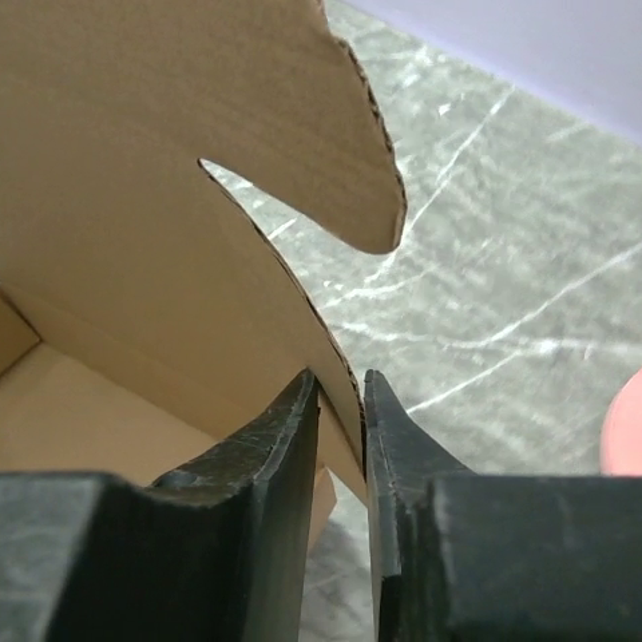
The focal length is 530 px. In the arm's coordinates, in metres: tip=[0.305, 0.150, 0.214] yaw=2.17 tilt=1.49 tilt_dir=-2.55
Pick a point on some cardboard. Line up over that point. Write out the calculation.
Cardboard: pixel (64, 375)
Going straight down, the gripper lands at: (340, 383)
Offset right in the image ≈ -0.195 m
Offset up in the image ≈ 0.104 m
Image right, in the arm's axes = (cos(yaw), sin(yaw)) = (cos(2.17), sin(2.17)) = (-0.564, 0.826)
Image up, in the arm's axes = (-sin(yaw), cos(yaw)) = (-0.826, -0.564)
Move = offset right × image right + offset up × image up = -0.195 × (-0.564, 0.826) + 0.104 × (-0.826, -0.564) = (0.024, -0.220) m
New position = tip + move = (0.305, 0.150) + (0.024, -0.220) = (0.329, -0.070) m
Distance to move = √(0.024² + (-0.220)²) = 0.221 m
Lined up already (within 0.02 m)? 0.221 ≥ 0.02, so no
